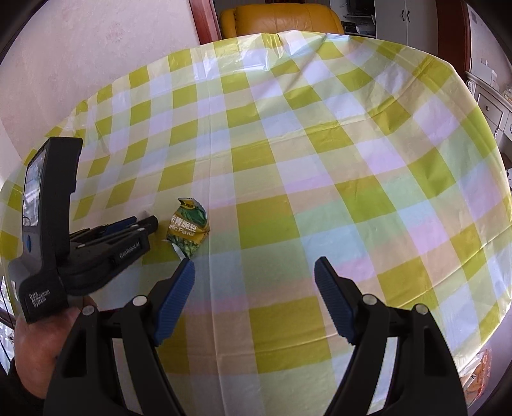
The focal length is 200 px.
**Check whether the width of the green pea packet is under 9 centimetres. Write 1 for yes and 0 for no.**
1

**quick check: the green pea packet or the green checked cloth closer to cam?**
The green pea packet.

